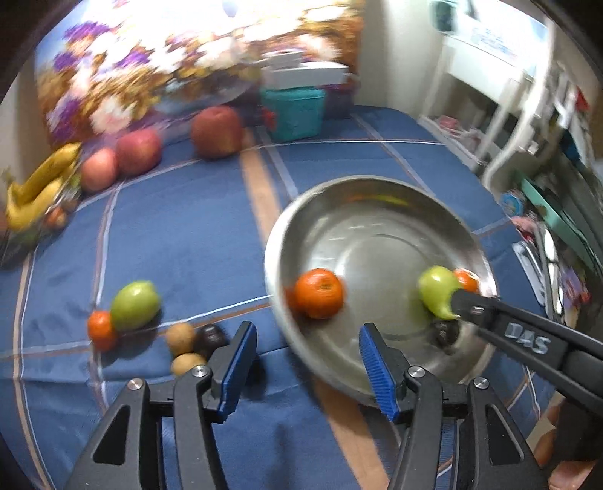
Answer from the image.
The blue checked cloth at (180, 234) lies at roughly 8.4 in from the camera.
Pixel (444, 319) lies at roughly 7.0 in from the camera.
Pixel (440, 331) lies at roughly 7.0 in from the camera.
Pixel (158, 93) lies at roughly 9.1 in from the camera.
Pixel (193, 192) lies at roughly 9.6 in from the camera.
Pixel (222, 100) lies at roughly 11.4 in from the camera.
